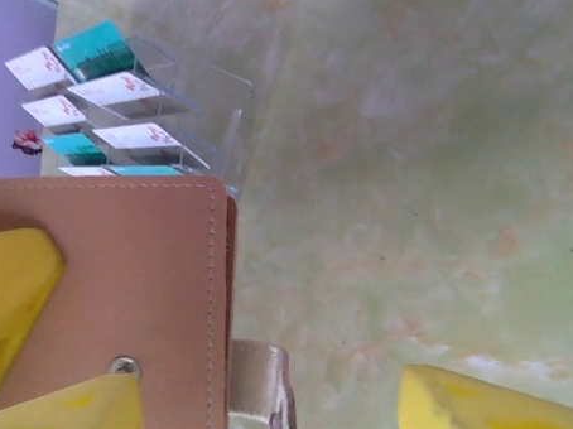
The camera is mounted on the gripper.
- Moving forward 4 cm along where it's aimed, does the hand stay short of the beige strap?
- nope
